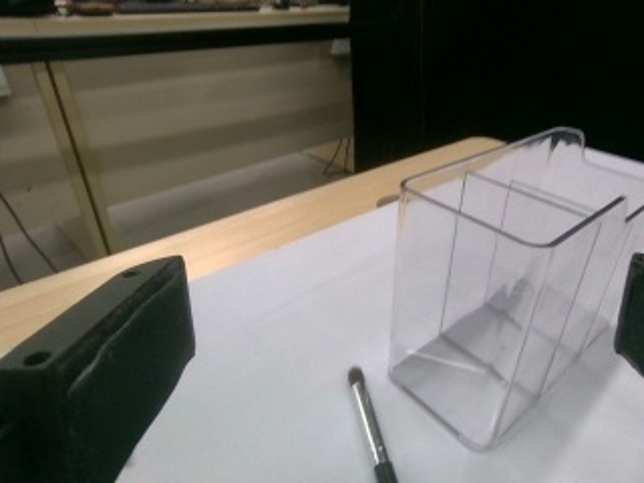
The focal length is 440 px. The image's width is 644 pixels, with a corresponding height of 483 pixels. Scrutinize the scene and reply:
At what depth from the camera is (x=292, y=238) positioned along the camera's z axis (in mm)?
367

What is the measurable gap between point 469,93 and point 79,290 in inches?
45.96

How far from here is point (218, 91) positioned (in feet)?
4.824

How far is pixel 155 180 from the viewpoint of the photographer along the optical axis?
145.5 cm

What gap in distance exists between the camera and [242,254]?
1.139 feet

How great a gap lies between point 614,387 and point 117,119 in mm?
1396

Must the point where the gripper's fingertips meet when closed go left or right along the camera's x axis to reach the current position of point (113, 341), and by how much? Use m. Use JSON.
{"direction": "left", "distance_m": 0.049}

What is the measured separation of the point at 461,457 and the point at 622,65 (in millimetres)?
952

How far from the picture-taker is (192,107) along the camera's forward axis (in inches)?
56.63

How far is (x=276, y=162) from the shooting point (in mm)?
1790

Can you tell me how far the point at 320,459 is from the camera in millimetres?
176

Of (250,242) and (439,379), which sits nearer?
(439,379)

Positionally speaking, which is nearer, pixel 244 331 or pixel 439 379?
pixel 439 379

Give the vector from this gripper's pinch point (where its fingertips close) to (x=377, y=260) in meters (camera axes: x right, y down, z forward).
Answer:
(0.019, 0.006, 0.185)

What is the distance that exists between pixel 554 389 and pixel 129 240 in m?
1.393

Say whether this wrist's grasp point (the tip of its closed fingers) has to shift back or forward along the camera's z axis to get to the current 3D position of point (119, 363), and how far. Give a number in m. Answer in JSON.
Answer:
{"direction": "back", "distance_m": 0.046}

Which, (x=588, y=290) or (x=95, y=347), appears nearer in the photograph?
(x=95, y=347)

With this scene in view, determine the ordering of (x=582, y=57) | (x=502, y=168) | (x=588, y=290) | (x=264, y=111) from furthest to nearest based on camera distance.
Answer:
(x=264, y=111) → (x=582, y=57) → (x=502, y=168) → (x=588, y=290)

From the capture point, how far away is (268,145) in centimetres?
167.7

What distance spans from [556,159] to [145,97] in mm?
1342

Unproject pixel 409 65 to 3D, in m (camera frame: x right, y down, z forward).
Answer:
(0.265, -0.532, 1.297)

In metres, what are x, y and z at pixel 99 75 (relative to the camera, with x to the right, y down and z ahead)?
(-0.602, -0.452, 1.239)

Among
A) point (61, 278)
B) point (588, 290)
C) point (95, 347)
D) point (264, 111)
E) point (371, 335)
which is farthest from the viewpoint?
point (264, 111)

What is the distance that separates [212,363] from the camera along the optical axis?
0.223 m

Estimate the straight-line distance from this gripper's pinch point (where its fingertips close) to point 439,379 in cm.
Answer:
9.0

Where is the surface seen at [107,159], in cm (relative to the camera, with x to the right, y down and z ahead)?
(-62.6, -24.0, 133.8)

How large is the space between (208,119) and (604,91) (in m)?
1.157
